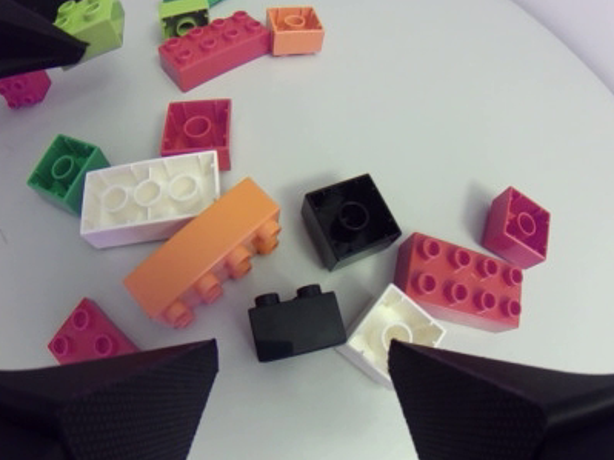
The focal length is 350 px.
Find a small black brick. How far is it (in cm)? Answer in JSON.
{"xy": [302, 323], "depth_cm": 12.0}
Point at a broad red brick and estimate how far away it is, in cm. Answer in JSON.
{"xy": [459, 279], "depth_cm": 14.6}
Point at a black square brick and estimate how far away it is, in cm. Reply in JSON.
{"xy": [351, 217], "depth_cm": 15.2}
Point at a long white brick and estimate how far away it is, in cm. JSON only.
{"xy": [148, 200], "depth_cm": 13.7}
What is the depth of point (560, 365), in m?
0.16
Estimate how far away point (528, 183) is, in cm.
19.4
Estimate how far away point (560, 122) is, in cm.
22.5
